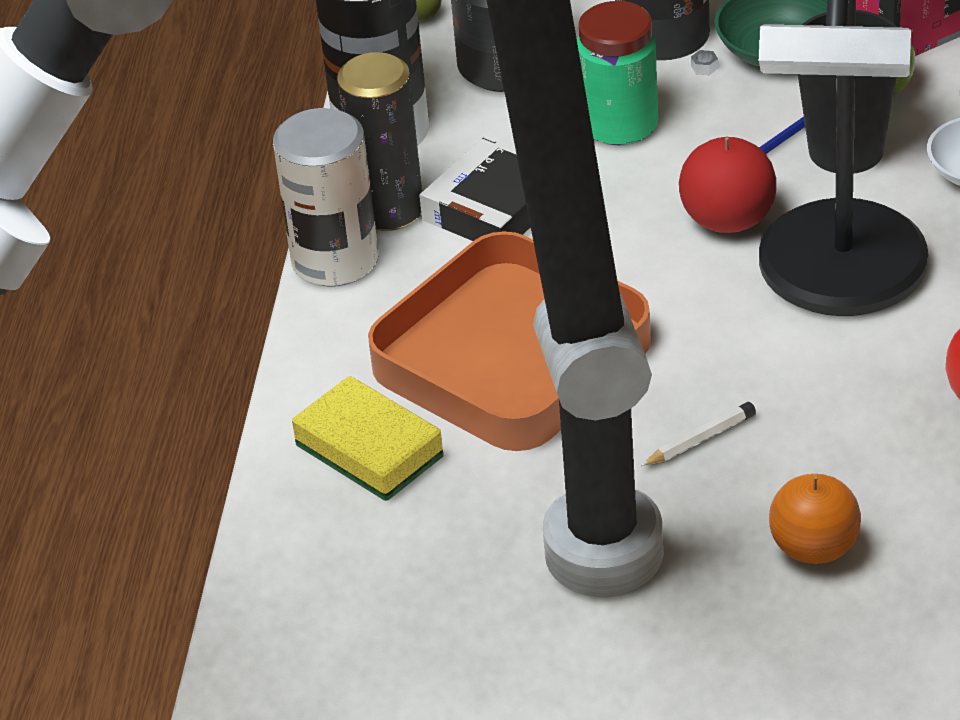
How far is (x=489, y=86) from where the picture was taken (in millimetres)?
2281

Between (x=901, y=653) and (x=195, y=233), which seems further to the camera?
(x=195, y=233)

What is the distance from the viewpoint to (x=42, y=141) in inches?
62.22

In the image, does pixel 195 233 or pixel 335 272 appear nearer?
pixel 335 272

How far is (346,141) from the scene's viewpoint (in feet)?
6.75

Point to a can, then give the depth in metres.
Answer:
(326, 196), 2.065 metres

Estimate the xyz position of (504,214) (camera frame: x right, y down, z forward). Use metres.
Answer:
(0.018, -0.108, 2.133)

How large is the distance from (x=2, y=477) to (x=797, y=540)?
1339 millimetres

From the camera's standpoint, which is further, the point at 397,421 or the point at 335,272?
the point at 335,272

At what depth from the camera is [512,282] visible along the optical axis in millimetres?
2111

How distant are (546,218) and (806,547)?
0.32m

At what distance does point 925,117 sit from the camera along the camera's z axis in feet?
7.30

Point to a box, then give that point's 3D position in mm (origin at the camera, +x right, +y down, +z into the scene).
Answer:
(478, 194), at (-1, -124, 2153)

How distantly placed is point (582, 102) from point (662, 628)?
1.289 feet

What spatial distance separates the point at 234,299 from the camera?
317.8 centimetres

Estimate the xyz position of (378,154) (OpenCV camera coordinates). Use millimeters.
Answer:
(-75, -152, 2116)

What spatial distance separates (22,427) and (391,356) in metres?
1.08

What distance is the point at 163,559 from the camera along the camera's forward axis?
2.89 metres

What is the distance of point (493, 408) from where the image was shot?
2.01 m
